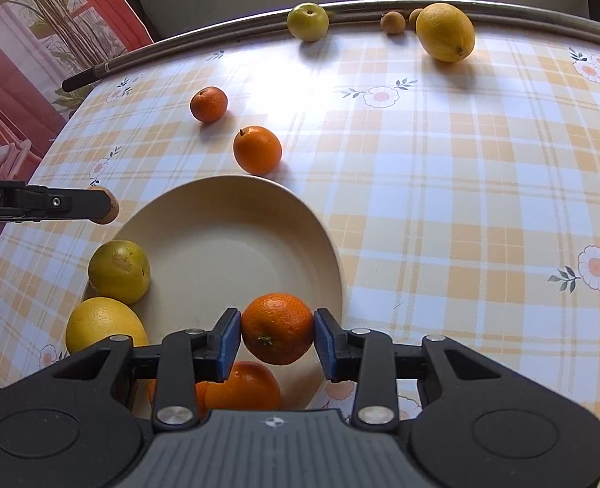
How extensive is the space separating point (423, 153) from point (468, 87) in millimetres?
92

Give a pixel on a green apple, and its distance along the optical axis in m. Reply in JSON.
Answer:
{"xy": [308, 22], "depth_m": 0.317}

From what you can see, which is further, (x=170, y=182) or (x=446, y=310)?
(x=170, y=182)

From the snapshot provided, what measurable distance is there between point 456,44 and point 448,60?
22 millimetres

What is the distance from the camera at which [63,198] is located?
162mm

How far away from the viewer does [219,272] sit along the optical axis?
0.755ft

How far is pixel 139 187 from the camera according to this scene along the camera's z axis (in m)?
0.304

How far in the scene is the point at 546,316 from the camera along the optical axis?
156mm

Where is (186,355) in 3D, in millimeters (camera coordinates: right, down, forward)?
(-29, 29, 81)

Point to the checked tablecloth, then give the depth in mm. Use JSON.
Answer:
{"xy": [460, 205], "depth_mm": 205}

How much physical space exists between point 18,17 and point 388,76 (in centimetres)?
88.6

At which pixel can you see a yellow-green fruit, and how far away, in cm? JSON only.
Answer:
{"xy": [119, 272], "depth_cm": 20.8}

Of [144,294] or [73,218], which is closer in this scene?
[73,218]

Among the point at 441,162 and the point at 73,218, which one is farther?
the point at 441,162

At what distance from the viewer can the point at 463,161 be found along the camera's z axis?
0.720ft

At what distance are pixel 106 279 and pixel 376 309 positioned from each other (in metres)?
0.176

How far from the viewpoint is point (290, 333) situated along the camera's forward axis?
12.4cm

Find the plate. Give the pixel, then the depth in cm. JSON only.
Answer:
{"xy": [231, 246], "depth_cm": 23.7}

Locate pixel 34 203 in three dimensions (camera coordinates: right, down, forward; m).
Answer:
(-0.141, -0.021, 0.142)

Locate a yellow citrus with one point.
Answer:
(105, 329)

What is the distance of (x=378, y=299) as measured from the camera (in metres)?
0.194

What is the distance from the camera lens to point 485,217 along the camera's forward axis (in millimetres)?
196

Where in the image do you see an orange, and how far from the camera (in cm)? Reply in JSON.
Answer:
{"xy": [277, 328], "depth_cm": 12.4}
